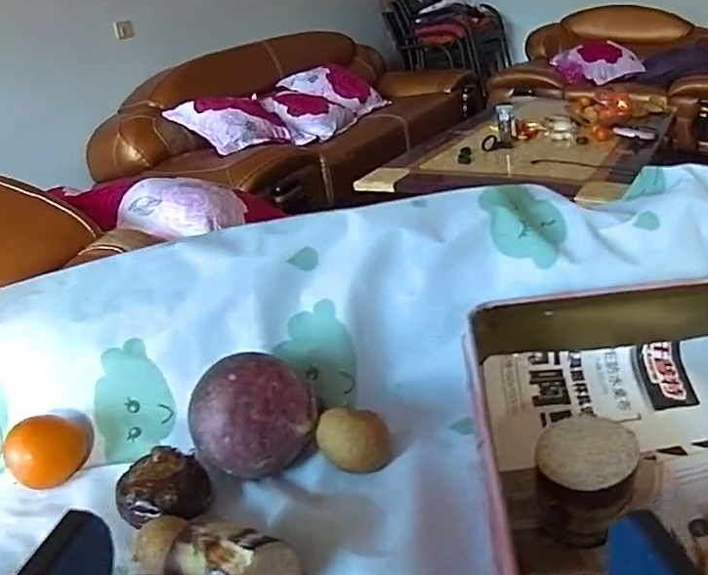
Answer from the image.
Of point [240, 139] and point [674, 560], nearest the camera position is point [674, 560].
Measured from the camera, the purple passion fruit at pixel [253, 416] is 21.7 centimetres away.
The distance between the lens and the small longan at pixel [353, 437] is 22.0 centimetres.
The distance between the lens and the sugarcane stub at pixel [587, 481] is 16.4 centimetres.
Point [350, 457] sits 22.0 centimetres from the camera.
From the lens, point [201, 165] is about 216.1 centimetres away.
The straight-line distance between the small longan at pixel [353, 437] and the sugarcane stub at pixel [587, 481] is 9.1 centimetres.
